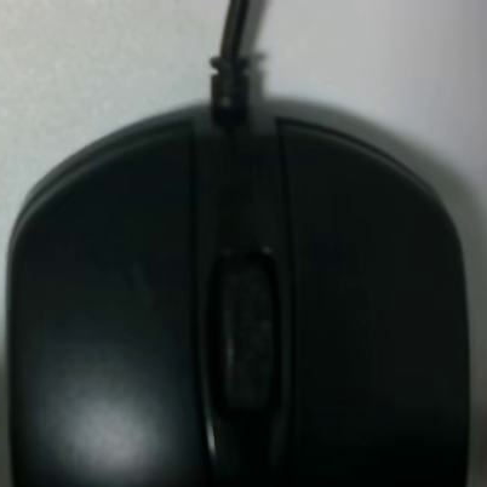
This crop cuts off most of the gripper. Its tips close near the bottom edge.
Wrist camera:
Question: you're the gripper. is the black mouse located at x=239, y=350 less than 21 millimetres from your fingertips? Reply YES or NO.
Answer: NO.

